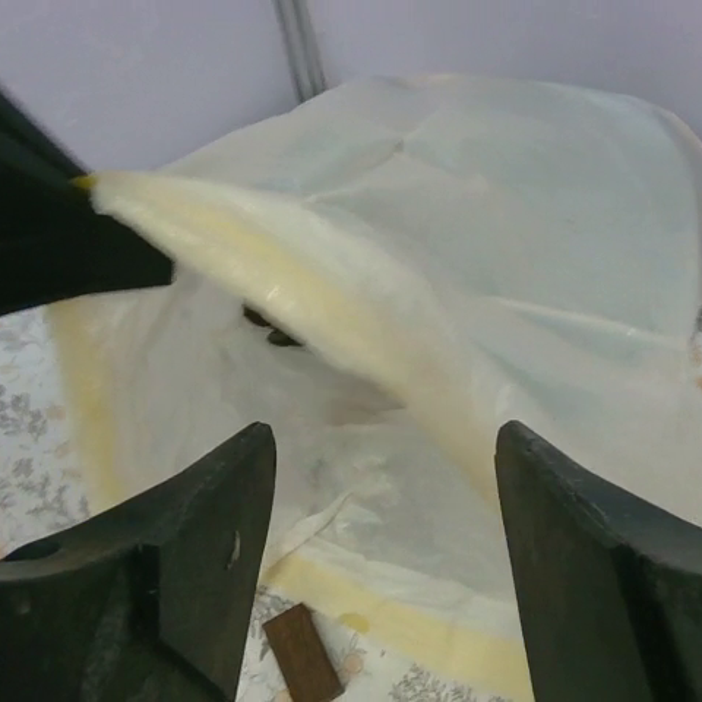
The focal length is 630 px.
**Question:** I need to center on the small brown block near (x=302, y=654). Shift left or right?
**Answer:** left

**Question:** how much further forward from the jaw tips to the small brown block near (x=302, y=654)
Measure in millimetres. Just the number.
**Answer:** 28

